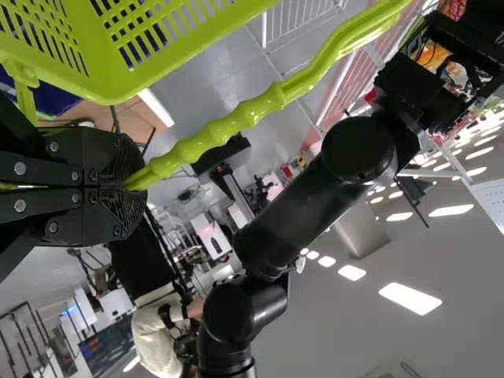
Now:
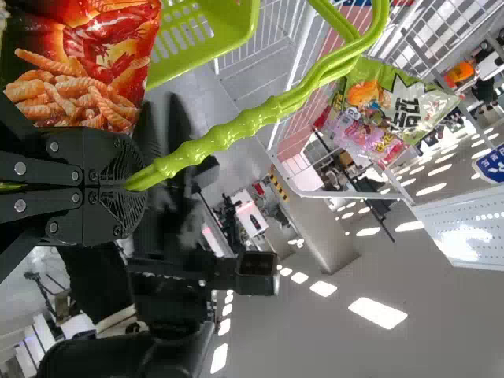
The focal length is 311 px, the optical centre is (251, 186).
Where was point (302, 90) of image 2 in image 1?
moved
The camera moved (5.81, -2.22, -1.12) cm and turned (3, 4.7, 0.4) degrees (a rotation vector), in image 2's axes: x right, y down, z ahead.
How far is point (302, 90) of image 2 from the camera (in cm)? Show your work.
Same point in image 1: it moved, so can't triangulate
Estimated depth ≈ 16.0 cm
